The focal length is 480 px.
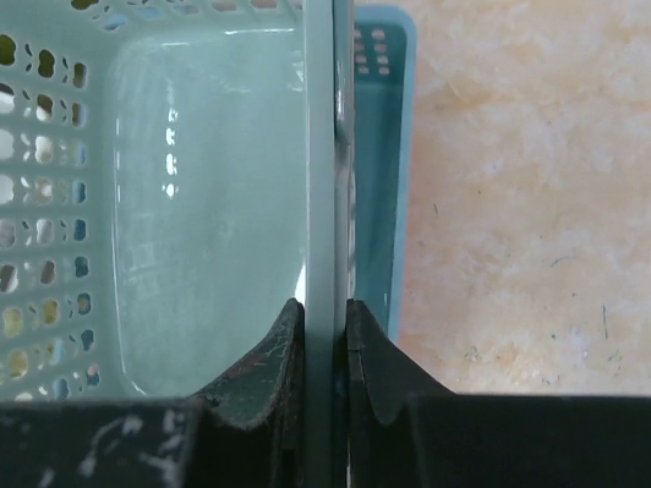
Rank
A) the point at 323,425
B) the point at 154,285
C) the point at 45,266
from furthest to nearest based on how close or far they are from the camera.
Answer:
the point at 154,285, the point at 45,266, the point at 323,425

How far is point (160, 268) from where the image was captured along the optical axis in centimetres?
28.7

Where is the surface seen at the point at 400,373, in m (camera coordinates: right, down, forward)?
(0.014, 0.024, 0.088)

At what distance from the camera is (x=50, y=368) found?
0.26 meters

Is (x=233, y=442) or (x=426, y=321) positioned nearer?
(x=233, y=442)

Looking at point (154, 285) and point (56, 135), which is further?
point (154, 285)

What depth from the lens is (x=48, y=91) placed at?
0.25 m

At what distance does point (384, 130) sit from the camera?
35.1 centimetres

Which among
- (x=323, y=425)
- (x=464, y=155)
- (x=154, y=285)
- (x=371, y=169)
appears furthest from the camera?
(x=464, y=155)

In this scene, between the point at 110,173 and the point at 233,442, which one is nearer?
the point at 233,442

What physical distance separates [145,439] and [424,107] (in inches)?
15.26

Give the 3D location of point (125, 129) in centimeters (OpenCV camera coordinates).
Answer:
(-12.0, -6.9, 29.1)

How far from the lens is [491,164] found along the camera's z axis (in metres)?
0.37

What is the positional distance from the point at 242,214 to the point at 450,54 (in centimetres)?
23.4

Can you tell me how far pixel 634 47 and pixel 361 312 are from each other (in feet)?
1.21

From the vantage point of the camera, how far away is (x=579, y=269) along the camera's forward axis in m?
0.36

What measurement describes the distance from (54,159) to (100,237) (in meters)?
0.05

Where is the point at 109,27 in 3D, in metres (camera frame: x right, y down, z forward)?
(-0.120, -0.121, 0.270)

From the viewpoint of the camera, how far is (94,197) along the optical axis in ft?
0.93

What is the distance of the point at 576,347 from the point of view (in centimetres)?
35.2

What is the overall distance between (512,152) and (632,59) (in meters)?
0.12

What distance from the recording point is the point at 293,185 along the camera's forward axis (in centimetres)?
26.3

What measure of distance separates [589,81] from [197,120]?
0.977 feet
